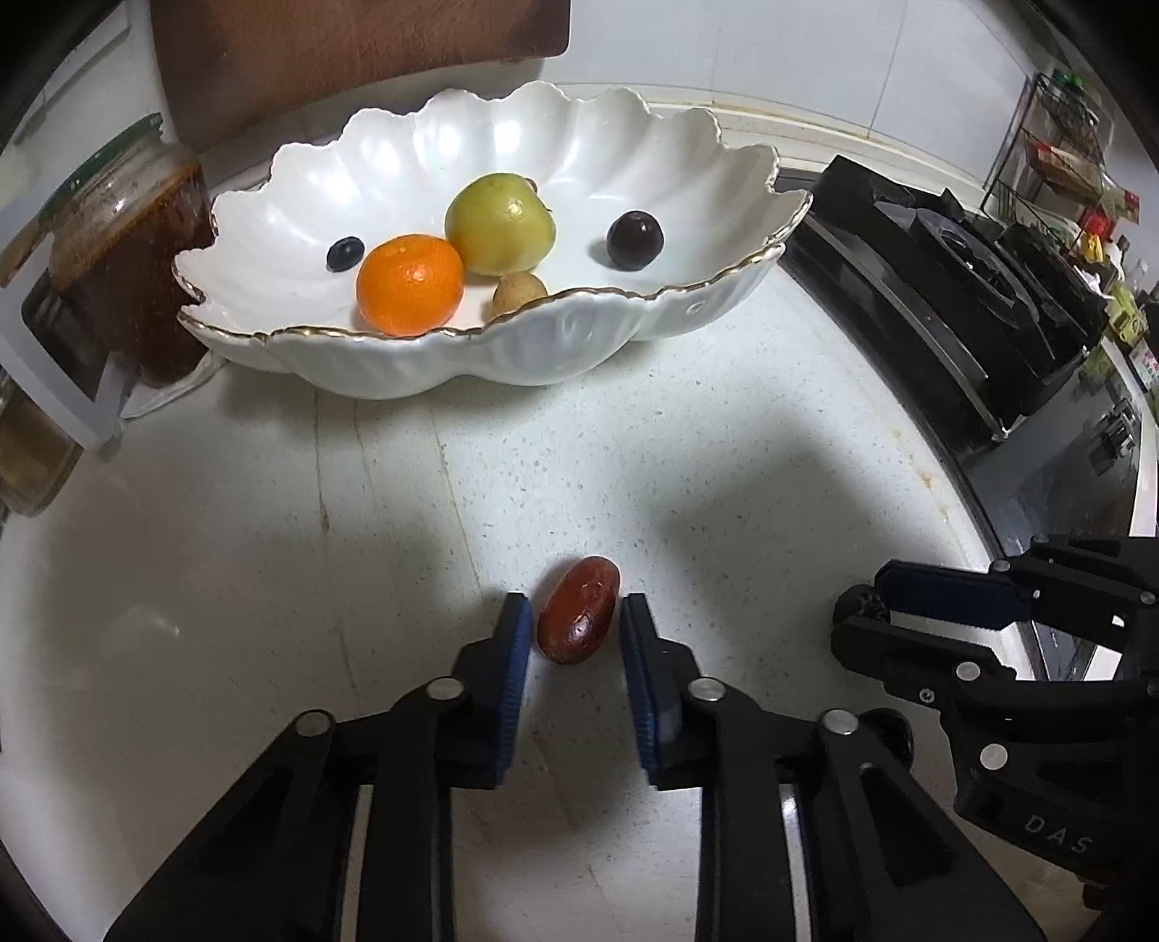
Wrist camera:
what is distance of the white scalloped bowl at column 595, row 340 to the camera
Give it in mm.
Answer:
Approximately 109 mm.
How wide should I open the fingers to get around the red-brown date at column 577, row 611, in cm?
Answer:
It measures about 1.8 cm.
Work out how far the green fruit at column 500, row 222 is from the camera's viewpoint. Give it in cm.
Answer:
The camera is 15.2 cm from the green fruit at column 500, row 222.
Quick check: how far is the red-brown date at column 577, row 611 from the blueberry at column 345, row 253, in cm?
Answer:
21.1 cm
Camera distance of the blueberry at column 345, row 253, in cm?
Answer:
The camera is 18.9 cm from the blueberry at column 345, row 253.
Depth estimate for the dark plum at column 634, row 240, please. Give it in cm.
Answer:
About 17.5 cm from the camera.
